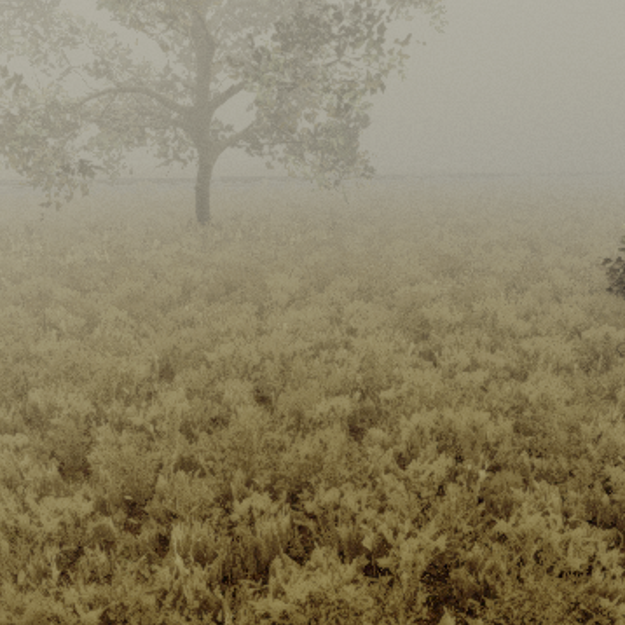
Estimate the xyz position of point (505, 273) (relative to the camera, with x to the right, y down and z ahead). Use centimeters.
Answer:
(436, -84, 1241)

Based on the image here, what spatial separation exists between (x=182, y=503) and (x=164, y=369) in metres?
3.96

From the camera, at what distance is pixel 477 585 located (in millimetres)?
3575

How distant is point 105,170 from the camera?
2196cm

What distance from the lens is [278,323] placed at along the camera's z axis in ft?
27.9

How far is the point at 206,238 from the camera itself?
1582cm

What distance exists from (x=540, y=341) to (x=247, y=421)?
170 inches

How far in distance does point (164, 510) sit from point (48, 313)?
18.2 ft

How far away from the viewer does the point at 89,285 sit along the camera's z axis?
11318mm

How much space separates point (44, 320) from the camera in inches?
380

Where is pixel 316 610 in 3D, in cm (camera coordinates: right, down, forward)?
(3, 175, 313)

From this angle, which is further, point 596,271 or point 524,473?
point 596,271

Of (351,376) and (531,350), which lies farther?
(531,350)

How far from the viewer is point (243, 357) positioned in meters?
6.94

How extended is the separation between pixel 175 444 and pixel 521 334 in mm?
5263

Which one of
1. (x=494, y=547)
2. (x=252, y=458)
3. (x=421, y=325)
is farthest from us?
(x=421, y=325)

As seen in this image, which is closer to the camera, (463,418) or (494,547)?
(494,547)

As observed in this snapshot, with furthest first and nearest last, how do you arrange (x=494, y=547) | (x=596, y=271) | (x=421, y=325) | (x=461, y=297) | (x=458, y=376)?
(x=596, y=271)
(x=461, y=297)
(x=421, y=325)
(x=458, y=376)
(x=494, y=547)

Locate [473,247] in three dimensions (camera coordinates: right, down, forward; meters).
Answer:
(4.33, -1.68, 14.81)

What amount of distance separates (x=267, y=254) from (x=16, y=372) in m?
8.42

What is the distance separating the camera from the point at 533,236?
15342 mm

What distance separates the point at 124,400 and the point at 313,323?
130 inches
